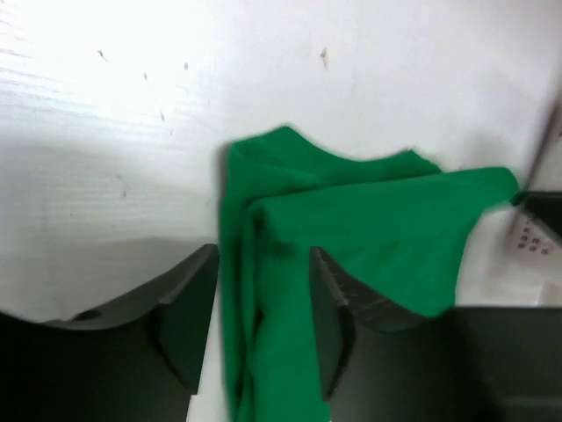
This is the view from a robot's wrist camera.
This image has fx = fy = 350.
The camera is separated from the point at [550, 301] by 0.597 m.
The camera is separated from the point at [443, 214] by 0.272 m.
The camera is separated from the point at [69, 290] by 0.153 m.
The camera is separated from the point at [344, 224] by 0.215 m.
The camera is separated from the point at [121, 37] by 0.141 m.
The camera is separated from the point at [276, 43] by 0.182 m.
